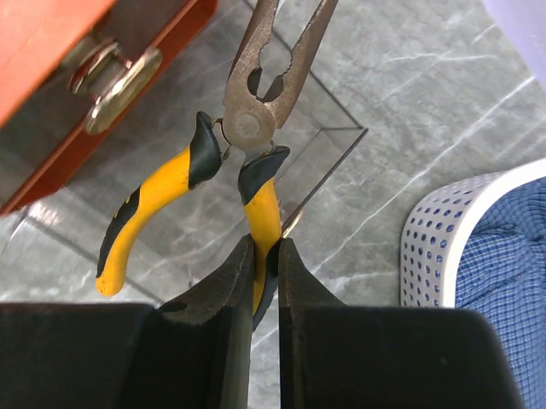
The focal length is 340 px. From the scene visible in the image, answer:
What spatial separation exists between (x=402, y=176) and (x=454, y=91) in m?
0.09

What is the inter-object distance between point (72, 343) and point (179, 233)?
0.23 m

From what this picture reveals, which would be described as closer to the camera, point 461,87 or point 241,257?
point 241,257

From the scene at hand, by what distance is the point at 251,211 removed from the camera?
0.13 m

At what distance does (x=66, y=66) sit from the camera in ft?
0.32

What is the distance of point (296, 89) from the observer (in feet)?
0.38

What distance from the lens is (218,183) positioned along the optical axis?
0.833 ft

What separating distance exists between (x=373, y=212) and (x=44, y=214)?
0.827 feet

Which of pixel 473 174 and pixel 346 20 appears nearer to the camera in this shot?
pixel 346 20

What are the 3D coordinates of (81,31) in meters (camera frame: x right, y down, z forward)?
(-0.053, -0.046, 0.089)

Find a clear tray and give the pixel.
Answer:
(341, 141)

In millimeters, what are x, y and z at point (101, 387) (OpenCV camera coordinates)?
(-16, 17, 30)

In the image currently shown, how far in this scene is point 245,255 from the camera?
0.12 meters

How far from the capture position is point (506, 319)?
0.989 feet

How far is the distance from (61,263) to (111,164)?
78mm

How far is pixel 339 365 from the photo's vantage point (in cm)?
3.0

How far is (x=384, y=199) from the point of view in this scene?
0.976ft

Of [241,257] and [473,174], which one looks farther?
[473,174]
